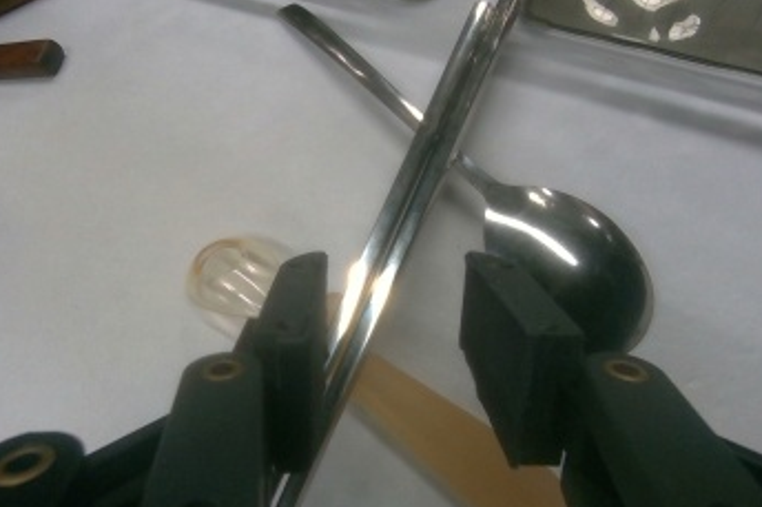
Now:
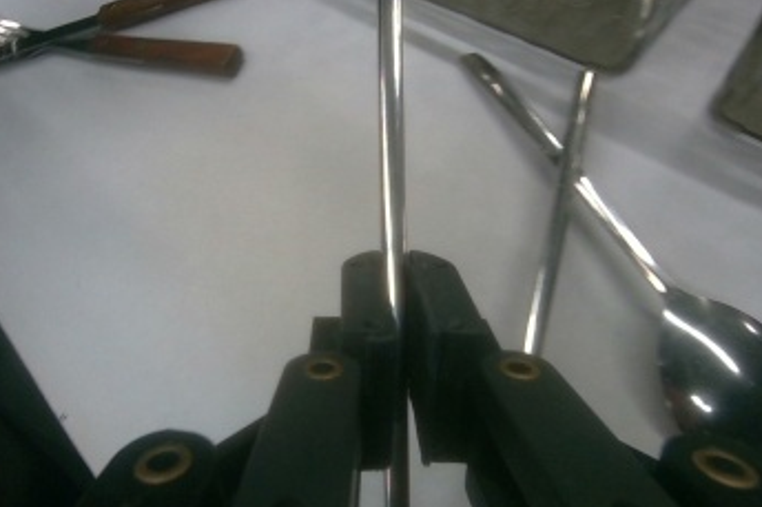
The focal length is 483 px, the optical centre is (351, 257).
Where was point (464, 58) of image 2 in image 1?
[282, 11]
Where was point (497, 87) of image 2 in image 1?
[315, 32]
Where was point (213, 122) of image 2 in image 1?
[36, 124]
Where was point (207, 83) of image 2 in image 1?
[27, 85]
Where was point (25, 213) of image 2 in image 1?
out of view
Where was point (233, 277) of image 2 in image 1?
[63, 278]
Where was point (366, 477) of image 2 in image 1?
hidden
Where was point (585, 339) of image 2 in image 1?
[425, 260]
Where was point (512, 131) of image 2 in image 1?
[335, 71]
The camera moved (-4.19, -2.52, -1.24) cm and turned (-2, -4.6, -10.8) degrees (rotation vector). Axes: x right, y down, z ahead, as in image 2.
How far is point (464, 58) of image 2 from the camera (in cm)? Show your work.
Match in image 1: (282, 11)
Lens distortion: small
With the camera's turn undone = (282, 11) rotated by (2, 4.6, 10.8) degrees = (369, -15)
Disparity in x = 369 - 464 = -95 px
Pixels from centre = 369 - 351 = 18 px
Depth = (focal length * move right - pixels from centre * move ahead) / disparity = (483 * (-4.19) - 18 * (-1.24)) / (-95) = (-2023.77 - (-22.32)) / (-95) = -2001.45 / (-95) = 21.1 cm
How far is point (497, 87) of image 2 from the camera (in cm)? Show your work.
Match in image 1: (315, 32)
Lens distortion: small
With the camera's turn undone = (315, 32) rotated by (2, 4.6, 10.8) degrees = (398, 12)
Disparity in x = 398 - 497 = -99 px
Pixels from centre = 398 - 351 = 47 px
Depth = (focal length * move right - pixels from centre * move ahead) / disparity = (483 * (-4.19) - 47 * (-1.24)) / (-99) = (-2023.77 - (-58.28)) / (-99) = -1965.49 / (-99) = 19.9 cm
